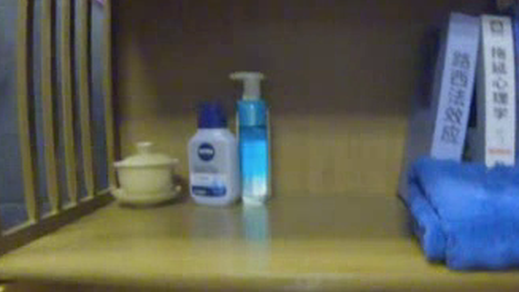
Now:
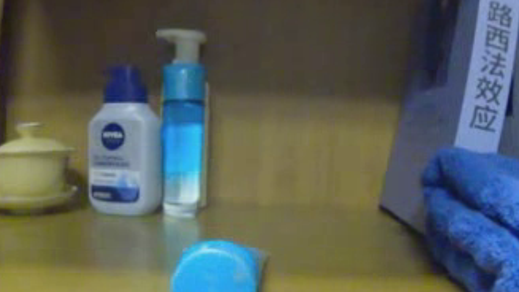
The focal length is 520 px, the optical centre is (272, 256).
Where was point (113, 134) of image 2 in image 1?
[206, 150]
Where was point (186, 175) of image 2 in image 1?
[257, 176]
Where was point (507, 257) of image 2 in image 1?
[427, 224]
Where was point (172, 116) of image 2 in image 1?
[245, 136]
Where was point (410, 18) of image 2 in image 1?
[415, 50]
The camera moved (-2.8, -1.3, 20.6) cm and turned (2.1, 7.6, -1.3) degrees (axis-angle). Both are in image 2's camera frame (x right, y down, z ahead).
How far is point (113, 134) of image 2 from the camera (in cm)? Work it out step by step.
Match in image 1: (206, 150)
Lens distortion: too large to triangulate
Depth ≈ 41.2 cm
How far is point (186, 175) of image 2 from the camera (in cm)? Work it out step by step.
Match in image 1: (257, 176)
Lens distortion: too large to triangulate
Depth ≈ 44.7 cm
